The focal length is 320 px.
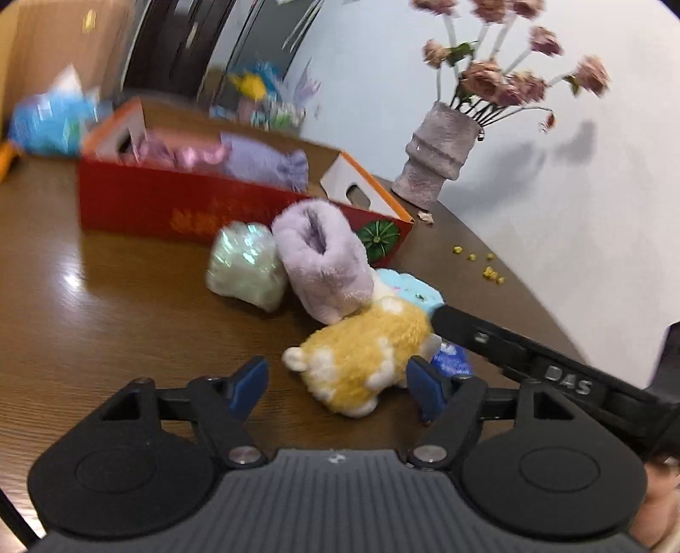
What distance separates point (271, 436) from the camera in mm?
161

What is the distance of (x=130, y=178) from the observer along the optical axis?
0.631 feet

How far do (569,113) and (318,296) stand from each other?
779 millimetres

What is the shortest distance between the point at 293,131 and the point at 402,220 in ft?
6.155

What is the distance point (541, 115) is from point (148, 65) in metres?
4.674

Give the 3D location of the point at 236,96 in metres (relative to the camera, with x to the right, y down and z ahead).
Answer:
(-0.928, -1.699, 2.418)

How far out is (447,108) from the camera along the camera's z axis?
22.29 inches

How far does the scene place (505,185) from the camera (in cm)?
70.5

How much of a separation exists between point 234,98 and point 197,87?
5.994 ft

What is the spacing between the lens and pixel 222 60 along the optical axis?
11.013 feet

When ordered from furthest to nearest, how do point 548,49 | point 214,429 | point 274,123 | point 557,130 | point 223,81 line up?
point 223,81 > point 274,123 > point 557,130 > point 548,49 > point 214,429

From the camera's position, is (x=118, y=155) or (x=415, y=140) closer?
(x=118, y=155)

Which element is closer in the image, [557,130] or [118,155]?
[118,155]

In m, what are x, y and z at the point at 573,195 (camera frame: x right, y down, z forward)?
(0.522, -0.197, 0.545)

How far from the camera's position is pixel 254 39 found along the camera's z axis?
2.143 meters

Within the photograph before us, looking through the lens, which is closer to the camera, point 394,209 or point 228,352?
point 228,352

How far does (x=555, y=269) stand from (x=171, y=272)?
71.1cm

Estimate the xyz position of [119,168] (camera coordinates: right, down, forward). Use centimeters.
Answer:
(-16.3, -8.6, 18.3)

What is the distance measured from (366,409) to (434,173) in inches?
23.19

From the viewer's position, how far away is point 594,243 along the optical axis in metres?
0.503

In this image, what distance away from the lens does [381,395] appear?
0.720 ft

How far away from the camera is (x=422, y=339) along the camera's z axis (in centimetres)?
20.3

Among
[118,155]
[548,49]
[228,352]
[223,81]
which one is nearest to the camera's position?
[228,352]
